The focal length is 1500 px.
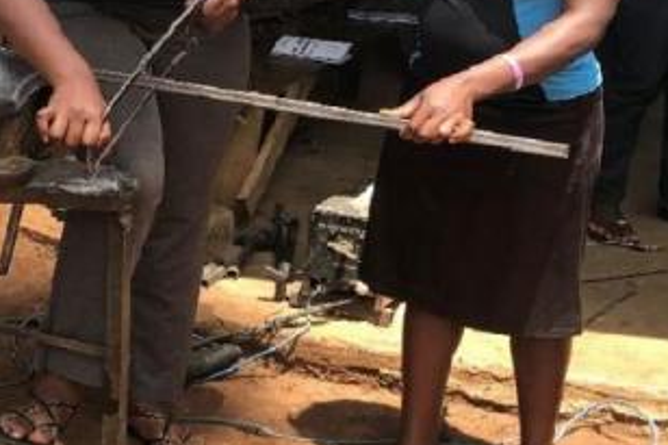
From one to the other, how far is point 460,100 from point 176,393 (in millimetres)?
1219

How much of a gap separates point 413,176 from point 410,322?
0.38 meters

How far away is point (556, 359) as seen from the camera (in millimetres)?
3497

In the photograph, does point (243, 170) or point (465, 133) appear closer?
point (465, 133)

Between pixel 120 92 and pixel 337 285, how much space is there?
1.60 metres

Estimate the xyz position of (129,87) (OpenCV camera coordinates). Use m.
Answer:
(-0.43, -0.28, 3.13)

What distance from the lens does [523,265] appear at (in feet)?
11.0

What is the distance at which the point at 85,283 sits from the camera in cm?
325

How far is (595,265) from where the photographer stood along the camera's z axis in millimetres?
5239

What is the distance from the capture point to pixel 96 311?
3.26 metres

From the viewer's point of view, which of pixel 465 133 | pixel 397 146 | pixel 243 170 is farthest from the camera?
pixel 243 170

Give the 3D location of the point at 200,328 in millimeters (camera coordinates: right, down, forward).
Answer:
(-395, 314, 4440)

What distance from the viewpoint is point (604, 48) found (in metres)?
6.22

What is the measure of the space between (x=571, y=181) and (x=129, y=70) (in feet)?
3.31

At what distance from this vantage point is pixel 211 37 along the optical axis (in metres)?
3.45

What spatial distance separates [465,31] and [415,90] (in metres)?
0.23

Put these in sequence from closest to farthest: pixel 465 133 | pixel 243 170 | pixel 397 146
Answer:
pixel 465 133 → pixel 397 146 → pixel 243 170

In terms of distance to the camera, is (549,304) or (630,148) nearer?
(549,304)

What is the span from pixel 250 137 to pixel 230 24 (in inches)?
75.8

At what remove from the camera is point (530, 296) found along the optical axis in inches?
133

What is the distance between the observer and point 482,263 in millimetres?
3392

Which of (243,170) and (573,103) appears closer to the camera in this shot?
(573,103)

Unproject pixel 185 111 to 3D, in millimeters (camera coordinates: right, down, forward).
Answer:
(-344, -256, 3456)
